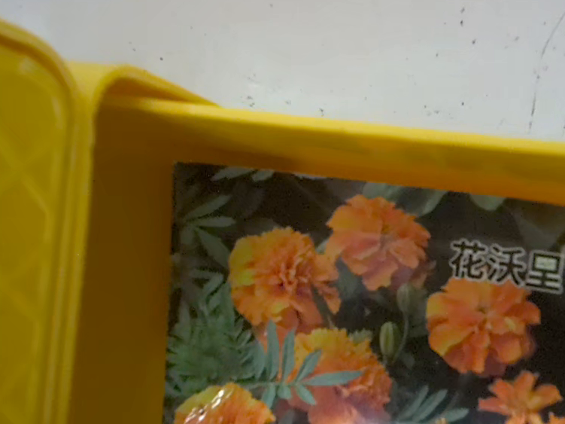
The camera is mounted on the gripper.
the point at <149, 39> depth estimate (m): 0.273
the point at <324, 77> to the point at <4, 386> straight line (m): 0.181
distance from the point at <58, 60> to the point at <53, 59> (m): 0.001
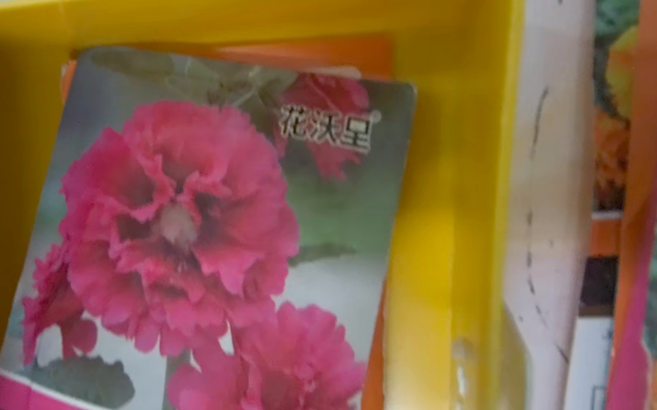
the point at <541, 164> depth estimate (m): 0.147
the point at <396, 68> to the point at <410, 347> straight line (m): 0.081
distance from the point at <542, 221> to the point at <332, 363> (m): 0.071
